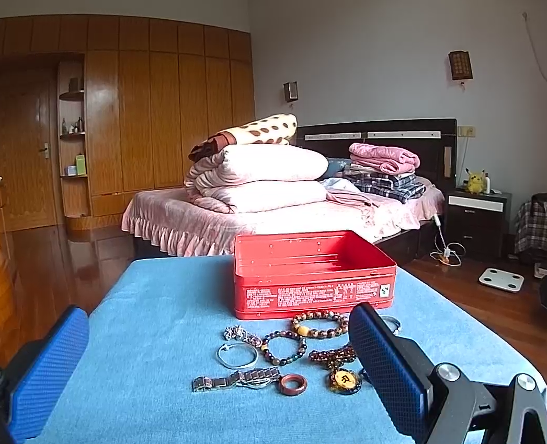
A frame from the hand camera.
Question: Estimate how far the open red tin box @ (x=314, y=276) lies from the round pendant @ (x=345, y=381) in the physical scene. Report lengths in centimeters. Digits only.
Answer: 17.1

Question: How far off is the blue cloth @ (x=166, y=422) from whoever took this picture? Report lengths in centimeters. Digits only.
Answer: 24.2

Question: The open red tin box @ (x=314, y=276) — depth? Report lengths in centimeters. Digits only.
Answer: 44.7

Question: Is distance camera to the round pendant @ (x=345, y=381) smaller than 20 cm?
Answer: no

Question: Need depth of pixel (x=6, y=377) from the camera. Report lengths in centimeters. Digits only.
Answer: 5.4

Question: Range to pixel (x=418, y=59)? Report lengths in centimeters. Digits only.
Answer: 246.1

